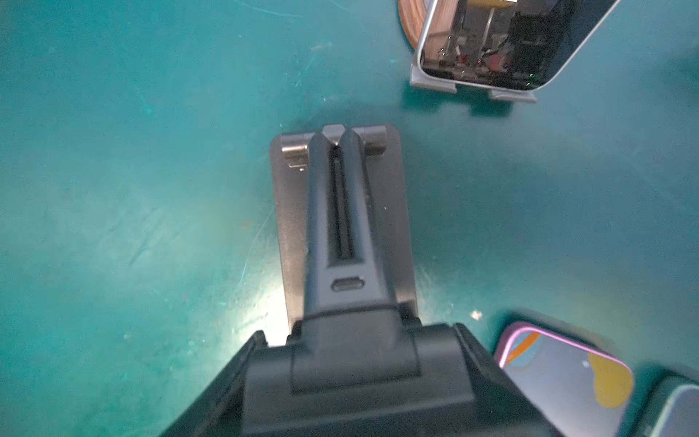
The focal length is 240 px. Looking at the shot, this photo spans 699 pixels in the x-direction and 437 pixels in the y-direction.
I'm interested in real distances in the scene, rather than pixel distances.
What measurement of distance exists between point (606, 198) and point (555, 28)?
0.100 meters

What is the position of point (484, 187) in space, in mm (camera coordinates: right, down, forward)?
(81, -13, 147)

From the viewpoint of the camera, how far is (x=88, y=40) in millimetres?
144

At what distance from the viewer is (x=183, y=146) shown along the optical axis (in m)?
0.146

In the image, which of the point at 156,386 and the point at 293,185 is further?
the point at 156,386

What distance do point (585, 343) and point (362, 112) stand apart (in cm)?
18.5

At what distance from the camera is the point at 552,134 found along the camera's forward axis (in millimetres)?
146

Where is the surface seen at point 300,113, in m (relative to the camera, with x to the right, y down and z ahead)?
(-0.029, -0.054, 0.146)

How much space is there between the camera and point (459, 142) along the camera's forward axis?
14.6 centimetres

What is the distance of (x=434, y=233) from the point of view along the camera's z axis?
0.146 m

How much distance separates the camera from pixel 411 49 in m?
0.146

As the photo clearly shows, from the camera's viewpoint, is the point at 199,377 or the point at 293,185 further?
the point at 199,377

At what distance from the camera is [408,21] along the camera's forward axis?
0.454ft

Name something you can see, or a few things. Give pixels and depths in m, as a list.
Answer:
- empty grey stand (291, 227): 0.124 m

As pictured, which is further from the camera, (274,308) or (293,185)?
(274,308)

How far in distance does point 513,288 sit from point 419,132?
0.104 m

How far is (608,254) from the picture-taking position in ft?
0.479

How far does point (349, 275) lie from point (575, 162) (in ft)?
0.530
